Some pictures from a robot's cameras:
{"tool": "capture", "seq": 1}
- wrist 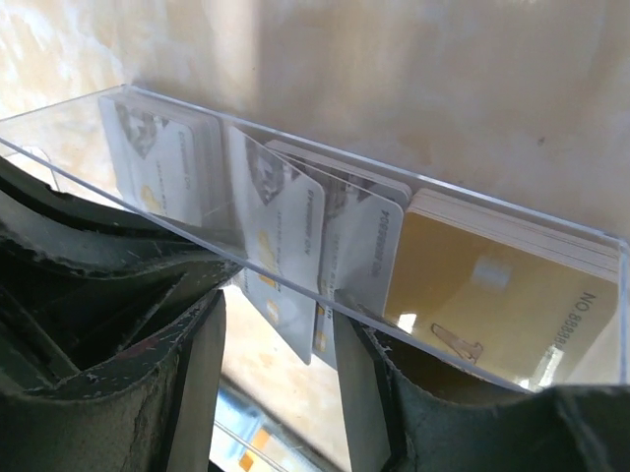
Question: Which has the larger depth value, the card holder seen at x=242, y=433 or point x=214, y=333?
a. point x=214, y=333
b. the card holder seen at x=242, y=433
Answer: b. the card holder seen at x=242, y=433

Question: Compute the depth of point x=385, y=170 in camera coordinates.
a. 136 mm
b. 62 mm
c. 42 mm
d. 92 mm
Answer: a. 136 mm

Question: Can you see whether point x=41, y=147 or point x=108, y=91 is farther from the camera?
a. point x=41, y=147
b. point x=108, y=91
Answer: a. point x=41, y=147

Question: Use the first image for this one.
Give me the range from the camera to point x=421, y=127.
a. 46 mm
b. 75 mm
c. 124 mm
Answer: c. 124 mm

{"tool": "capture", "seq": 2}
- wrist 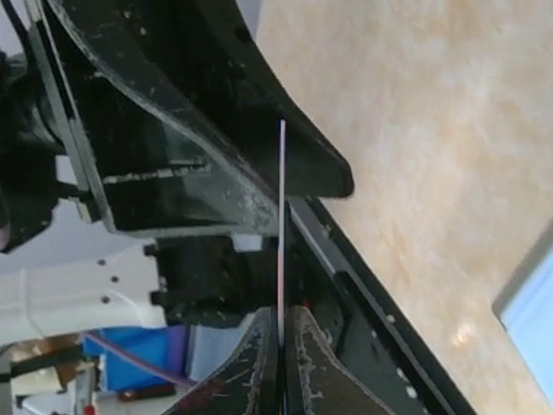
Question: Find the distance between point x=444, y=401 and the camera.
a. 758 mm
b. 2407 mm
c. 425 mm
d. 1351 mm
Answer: c. 425 mm

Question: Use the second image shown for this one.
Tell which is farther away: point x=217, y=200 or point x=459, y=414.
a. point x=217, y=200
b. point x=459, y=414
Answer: b. point x=459, y=414

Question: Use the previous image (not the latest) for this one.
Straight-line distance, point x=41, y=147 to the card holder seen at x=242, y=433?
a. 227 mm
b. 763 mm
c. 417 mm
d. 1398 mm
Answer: a. 227 mm

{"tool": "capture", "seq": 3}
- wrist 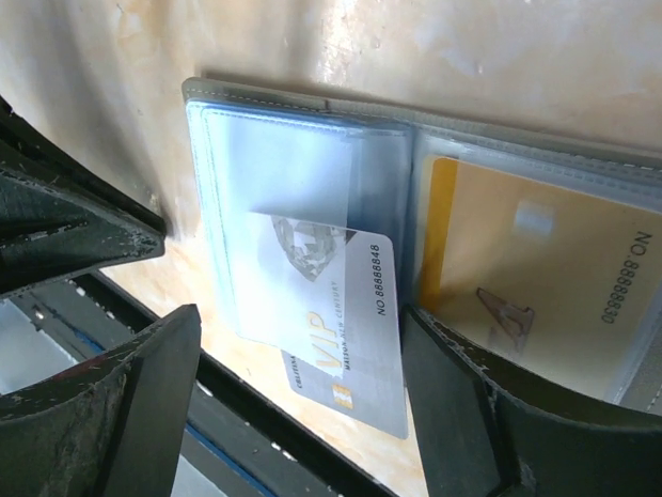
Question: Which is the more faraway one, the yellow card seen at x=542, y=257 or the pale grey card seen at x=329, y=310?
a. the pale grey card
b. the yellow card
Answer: a. the pale grey card

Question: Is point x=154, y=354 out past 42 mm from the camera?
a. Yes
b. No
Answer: a. Yes

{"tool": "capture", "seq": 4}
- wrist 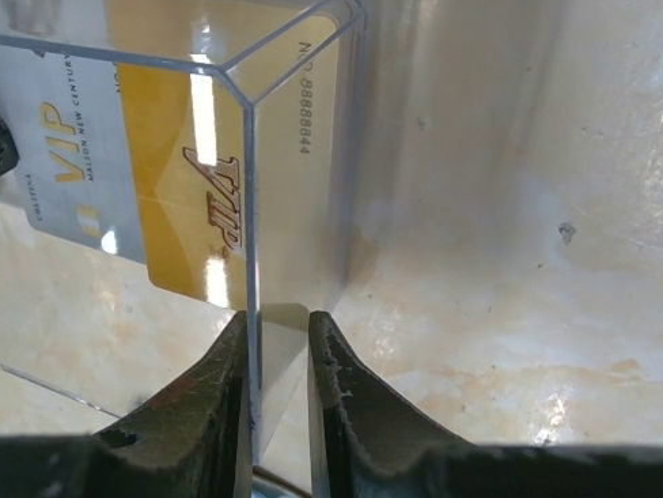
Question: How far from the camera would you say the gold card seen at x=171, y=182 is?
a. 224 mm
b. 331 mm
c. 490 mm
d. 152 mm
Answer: d. 152 mm

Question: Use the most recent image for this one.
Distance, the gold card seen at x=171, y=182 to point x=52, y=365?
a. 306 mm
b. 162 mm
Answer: b. 162 mm

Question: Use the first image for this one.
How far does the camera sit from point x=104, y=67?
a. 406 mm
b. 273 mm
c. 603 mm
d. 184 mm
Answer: d. 184 mm

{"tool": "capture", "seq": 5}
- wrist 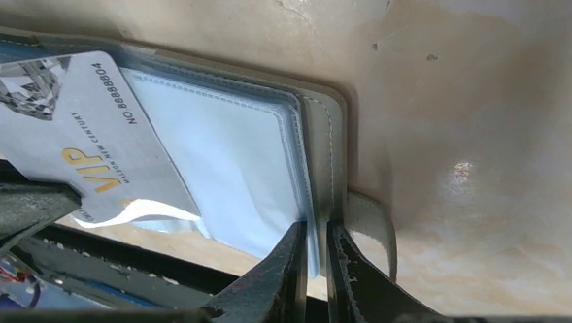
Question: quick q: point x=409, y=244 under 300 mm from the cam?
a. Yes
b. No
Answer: a. Yes

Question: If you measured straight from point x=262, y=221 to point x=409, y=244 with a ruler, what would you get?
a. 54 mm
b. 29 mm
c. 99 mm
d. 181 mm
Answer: a. 54 mm

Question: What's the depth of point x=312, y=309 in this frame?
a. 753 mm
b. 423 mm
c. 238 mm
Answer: c. 238 mm

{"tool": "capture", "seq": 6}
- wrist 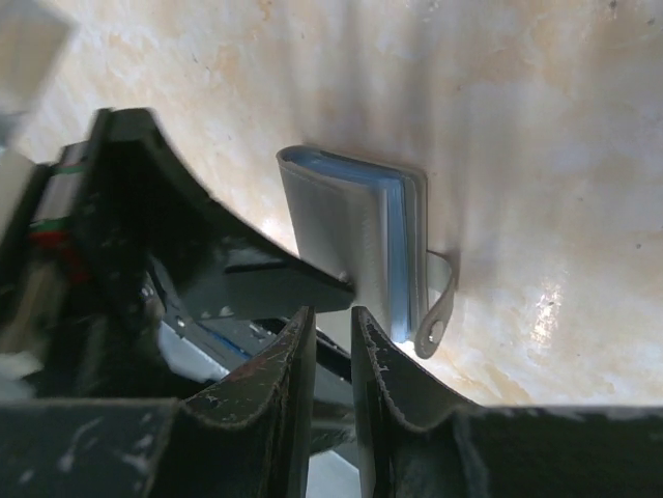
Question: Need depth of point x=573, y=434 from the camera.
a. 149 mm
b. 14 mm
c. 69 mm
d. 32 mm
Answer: d. 32 mm

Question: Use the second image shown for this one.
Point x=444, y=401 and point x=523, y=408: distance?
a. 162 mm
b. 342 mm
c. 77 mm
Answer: c. 77 mm

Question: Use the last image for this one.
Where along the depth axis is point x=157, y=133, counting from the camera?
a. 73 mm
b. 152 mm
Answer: b. 152 mm

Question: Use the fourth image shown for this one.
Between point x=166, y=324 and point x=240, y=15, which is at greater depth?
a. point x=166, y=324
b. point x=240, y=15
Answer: a. point x=166, y=324

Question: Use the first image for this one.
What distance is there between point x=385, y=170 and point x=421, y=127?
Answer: 19 mm.

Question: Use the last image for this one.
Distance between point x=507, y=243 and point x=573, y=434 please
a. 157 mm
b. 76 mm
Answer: a. 157 mm

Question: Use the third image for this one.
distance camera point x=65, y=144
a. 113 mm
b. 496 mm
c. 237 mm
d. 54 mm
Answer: c. 237 mm

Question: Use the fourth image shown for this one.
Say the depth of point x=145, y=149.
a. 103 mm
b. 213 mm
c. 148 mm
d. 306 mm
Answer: c. 148 mm

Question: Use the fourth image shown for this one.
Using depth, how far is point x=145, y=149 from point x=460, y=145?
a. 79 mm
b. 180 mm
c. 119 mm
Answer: a. 79 mm

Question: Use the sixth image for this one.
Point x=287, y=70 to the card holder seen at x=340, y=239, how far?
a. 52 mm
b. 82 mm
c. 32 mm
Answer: b. 82 mm

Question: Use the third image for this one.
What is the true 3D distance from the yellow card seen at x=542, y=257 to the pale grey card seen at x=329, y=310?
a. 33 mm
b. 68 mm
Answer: b. 68 mm

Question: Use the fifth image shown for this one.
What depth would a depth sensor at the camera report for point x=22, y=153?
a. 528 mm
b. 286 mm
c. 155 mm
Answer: c. 155 mm

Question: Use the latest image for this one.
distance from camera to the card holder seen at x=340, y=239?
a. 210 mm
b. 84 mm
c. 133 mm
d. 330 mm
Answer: a. 210 mm

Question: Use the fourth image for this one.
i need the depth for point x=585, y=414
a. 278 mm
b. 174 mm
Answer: b. 174 mm

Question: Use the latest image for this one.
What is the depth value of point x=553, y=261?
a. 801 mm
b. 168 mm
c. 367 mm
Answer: b. 168 mm

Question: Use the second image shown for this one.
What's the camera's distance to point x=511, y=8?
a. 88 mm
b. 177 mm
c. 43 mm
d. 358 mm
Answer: d. 358 mm

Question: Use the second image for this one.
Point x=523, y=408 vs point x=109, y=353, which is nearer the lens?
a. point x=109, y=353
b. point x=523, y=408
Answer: b. point x=523, y=408

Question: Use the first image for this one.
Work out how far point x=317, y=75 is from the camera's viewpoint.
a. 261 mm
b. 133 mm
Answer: b. 133 mm

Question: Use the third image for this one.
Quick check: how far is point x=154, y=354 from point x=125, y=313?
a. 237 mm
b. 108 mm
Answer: a. 237 mm

